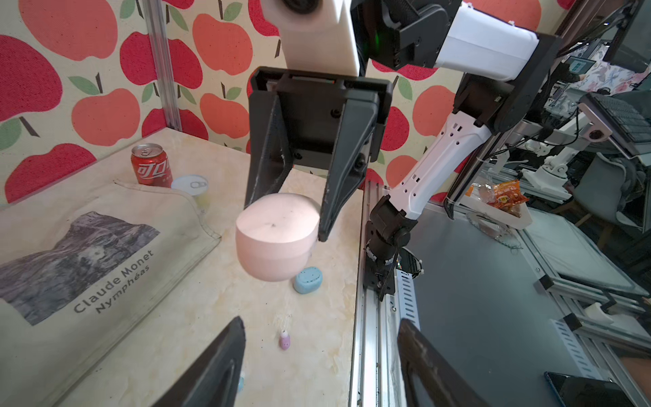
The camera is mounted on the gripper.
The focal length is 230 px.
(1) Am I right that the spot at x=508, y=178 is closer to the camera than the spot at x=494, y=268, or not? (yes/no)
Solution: no
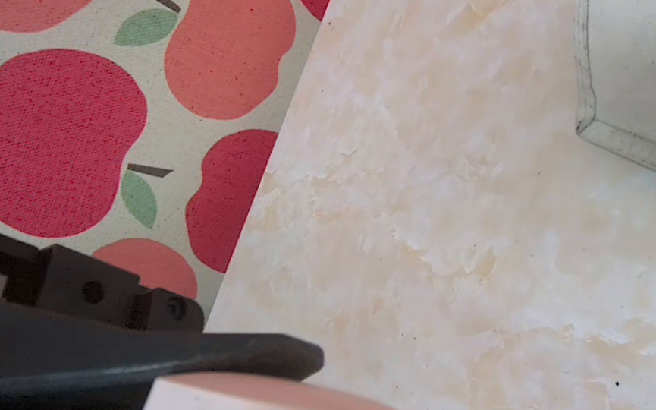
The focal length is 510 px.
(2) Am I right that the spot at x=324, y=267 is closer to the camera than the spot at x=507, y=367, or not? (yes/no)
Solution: no
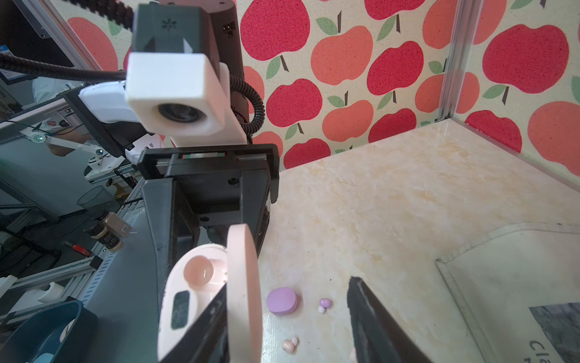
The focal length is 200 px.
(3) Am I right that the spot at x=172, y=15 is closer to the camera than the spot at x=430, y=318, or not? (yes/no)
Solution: yes
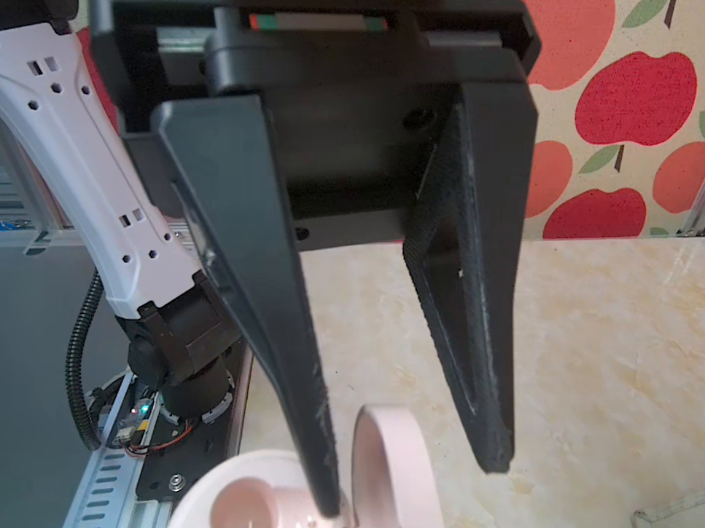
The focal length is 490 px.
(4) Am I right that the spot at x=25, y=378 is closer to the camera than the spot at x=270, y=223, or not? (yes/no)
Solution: no
